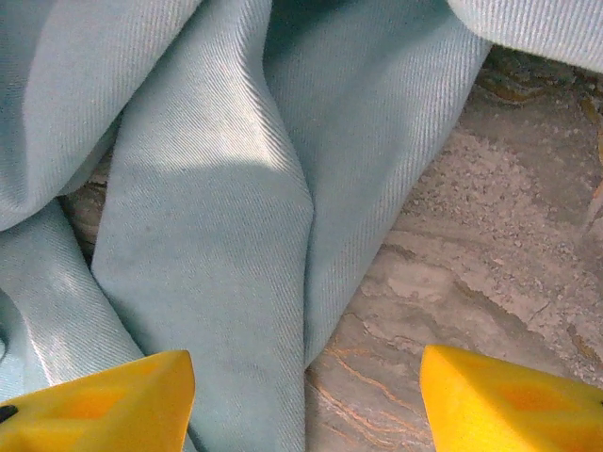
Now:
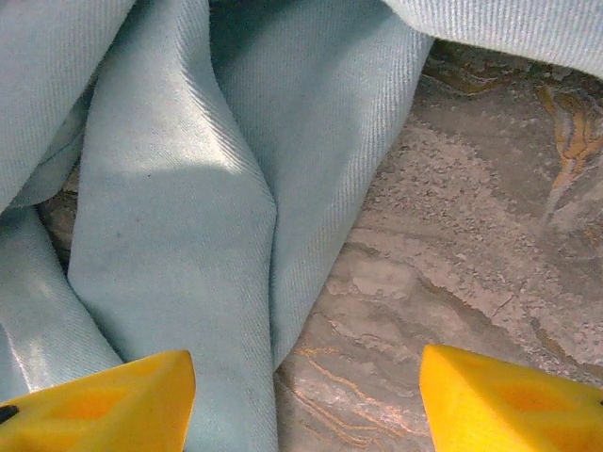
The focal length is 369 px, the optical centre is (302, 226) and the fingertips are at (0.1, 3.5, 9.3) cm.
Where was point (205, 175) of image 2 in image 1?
[244, 171]
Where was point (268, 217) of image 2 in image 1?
[305, 216]
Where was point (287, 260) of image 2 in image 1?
[323, 259]
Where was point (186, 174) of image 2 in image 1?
[223, 170]
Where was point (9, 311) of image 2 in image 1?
[31, 303]
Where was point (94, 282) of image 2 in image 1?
[120, 276]
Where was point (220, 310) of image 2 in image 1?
[251, 307]
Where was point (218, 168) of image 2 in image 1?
[259, 164]
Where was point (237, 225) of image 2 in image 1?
[274, 223]
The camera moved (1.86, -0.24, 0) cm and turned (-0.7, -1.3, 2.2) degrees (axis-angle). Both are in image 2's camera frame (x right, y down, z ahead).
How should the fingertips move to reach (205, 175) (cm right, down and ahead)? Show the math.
In image 1: (244, 171)
Lens distortion: small
With the camera's turn undone = (244, 171) rotated by (0.7, 1.3, -2.2) degrees = (250, 169)
Shift in x = 250 - 205 = 45 px
Pixels from centre = 250 - 302 = -52 px
Depth = (focal length * move right - pixels from centre * move ahead) / shift = (369 * 1.86 - (-52) * 0) / 45 = (686.34 - 0) / 45 = 686.34 / 45 = 15.3 cm
Right of the camera = (x - centre x) * depth / focal length = (205 - 302) * 15.3 / 369 = -4.0 cm
Down from the camera = (y - centre y) * depth / focal length = (175 - 226) * 15.3 / 369 = -2.1 cm
Offset = (right, down, depth) - fingertips = (-4.0, -2.1, 15.3) - (0.1, 3.5, 9.3) = (-4.1, -5.6, 6.0) cm
Between the fingers? no
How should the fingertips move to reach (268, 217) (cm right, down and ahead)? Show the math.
In image 1: (305, 216)
Lens distortion: small
With the camera's turn undone = (305, 216) rotated by (0.7, 1.3, -2.2) degrees = (313, 211)
Shift in x = 313 - 268 = 45 px
Pixels from centre = 313 - 302 = 11 px
Depth = (focal length * move right - pixels from centre * move ahead) / shift = (369 * 1.86 - 11 * 0) / 45 = (686.34 - 0) / 45 = 686.34 / 45 = 15.3 cm
Right of the camera = (x - centre x) * depth / focal length = (268 - 302) * 15.3 / 369 = -1.4 cm
Down from the camera = (y - centre y) * depth / focal length = (217 - 226) * 15.3 / 369 = -0.4 cm
Offset = (right, down, depth) - fingertips = (-1.4, -0.4, 15.3) - (0.1, 3.5, 9.3) = (-1.5, -3.9, 6.0) cm
Between the fingers? no
